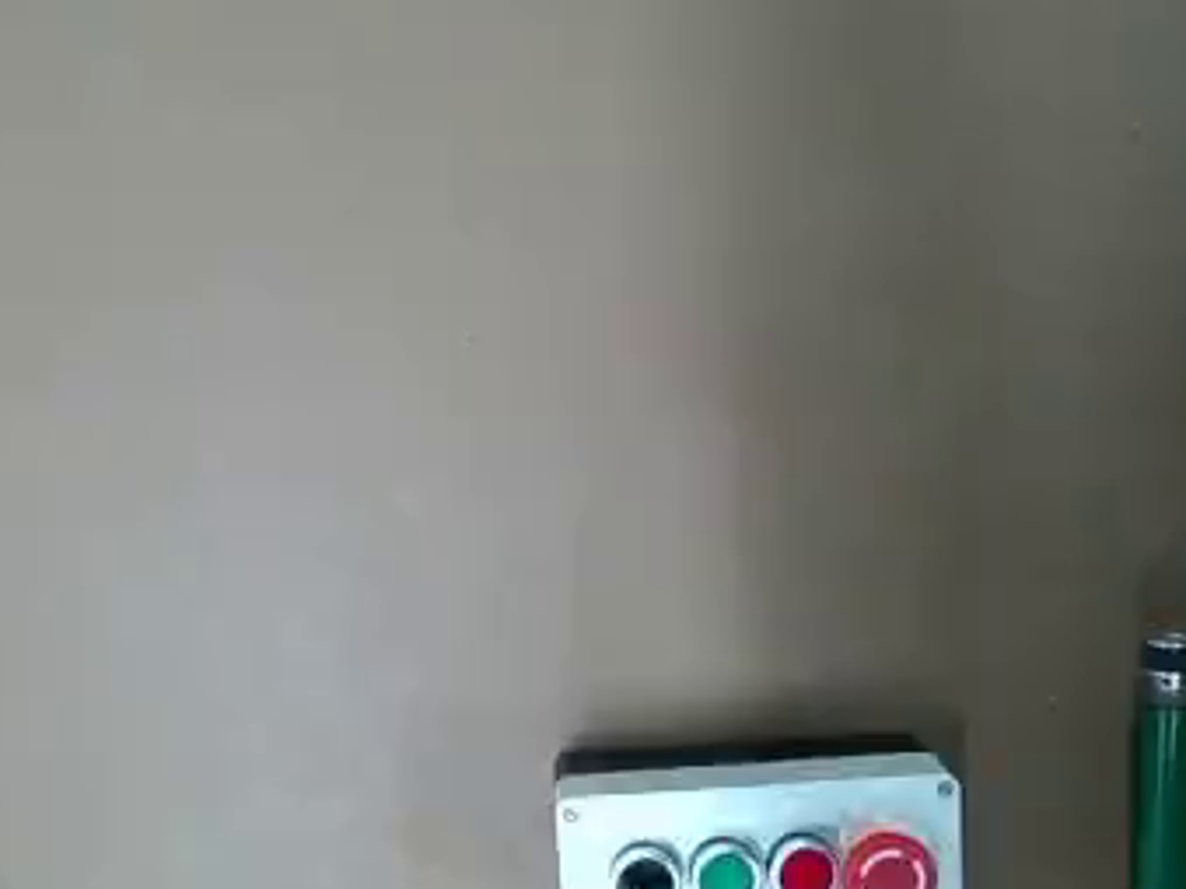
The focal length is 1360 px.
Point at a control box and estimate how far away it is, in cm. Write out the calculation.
Position in the image: (771, 852)
Opposite edges: (558, 856), (960, 848)
Apparent size = √((960 − 558)² + (856 − 848)²) = 402 px
Actual size ≈ 16.9 cm
Depth = focal length × actual size / apparent size = 1360 × 16.9 / 402 = 57.2 cm
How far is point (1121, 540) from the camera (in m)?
0.617
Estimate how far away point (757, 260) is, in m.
0.605
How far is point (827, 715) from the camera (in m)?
0.632
